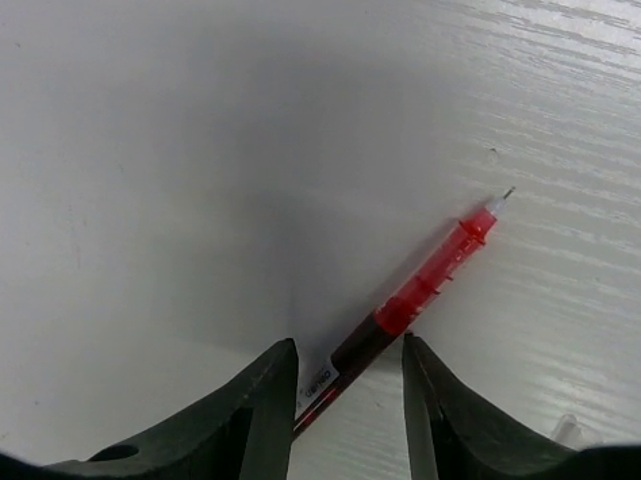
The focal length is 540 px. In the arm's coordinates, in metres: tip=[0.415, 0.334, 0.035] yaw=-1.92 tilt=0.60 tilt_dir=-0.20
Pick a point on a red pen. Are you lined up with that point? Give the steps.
Red pen: pixel (422, 288)
Spot straight below the gripper: (350, 345)
Gap right in the image ≈ 0.020 m
Gap up in the image ≈ 0.018 m
Image right, in the arm's axes = (cos(yaw), sin(yaw)) = (cos(-1.92), sin(-1.92)) = (-0.342, -0.940)
Image up, in the arm's axes = (-sin(yaw), cos(yaw)) = (0.940, -0.342)
Move = gap right × image right + gap up × image up = 0.020 × (-0.342, -0.940) + 0.018 × (0.940, -0.342) = (0.010, -0.025) m
Target = tip + move = (0.415, 0.334) + (0.010, -0.025) = (0.425, 0.309) m
Distance to move = √(0.010² + (-0.025)²) = 0.027 m
Lined up (within 0.02 m)? 0.027 ≥ 0.02, so no
